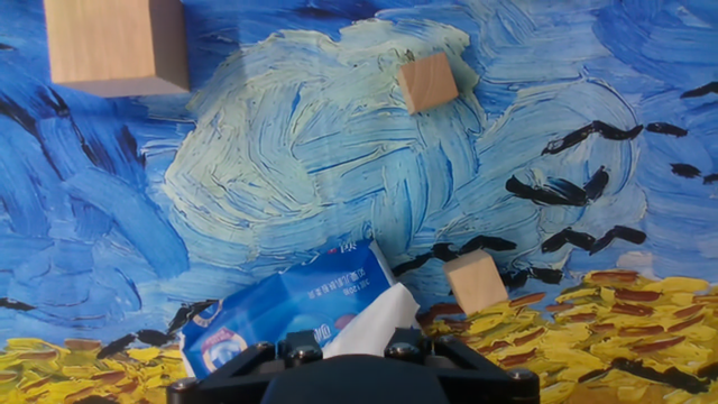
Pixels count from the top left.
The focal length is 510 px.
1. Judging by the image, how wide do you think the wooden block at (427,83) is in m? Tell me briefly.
Best guess: 0.033m.
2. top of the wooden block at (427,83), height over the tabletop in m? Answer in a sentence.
Its top is 0.028m up.
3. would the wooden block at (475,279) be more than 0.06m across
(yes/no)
no
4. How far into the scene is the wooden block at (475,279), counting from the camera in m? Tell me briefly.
About 0.327m.
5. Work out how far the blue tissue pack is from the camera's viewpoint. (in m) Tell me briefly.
Around 0.313m.
